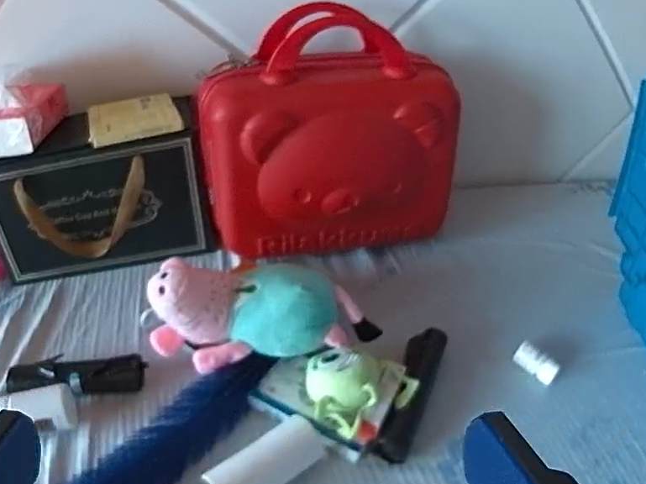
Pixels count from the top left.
(1) Compare the depth of the dark box and the teal plush. Which is farther?
Solution: The dark box.
(2) The dark box @ (55, 203) is how far from the white tube @ (293, 446) (mm)?
Solution: I get 392 mm.
(3) Wider than 60 mm? I mean the teal plush. (yes/no)
Solution: Yes
